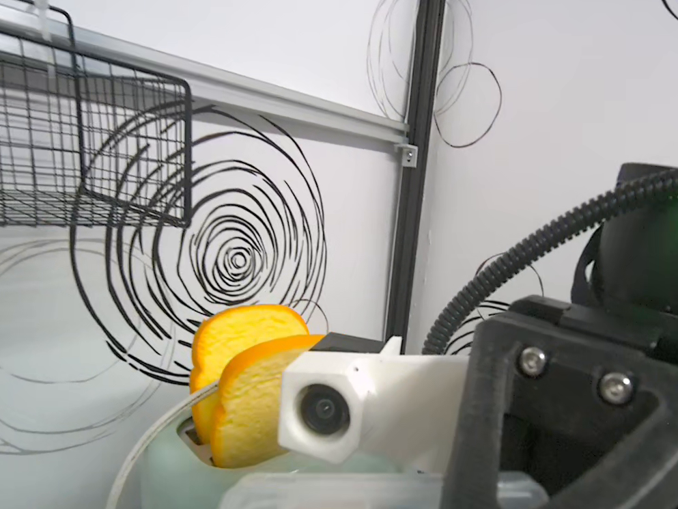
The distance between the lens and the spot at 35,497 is 471 millimetres.
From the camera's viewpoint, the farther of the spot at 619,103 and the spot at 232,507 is the spot at 619,103.
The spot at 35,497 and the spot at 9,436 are 64 millimetres apart.
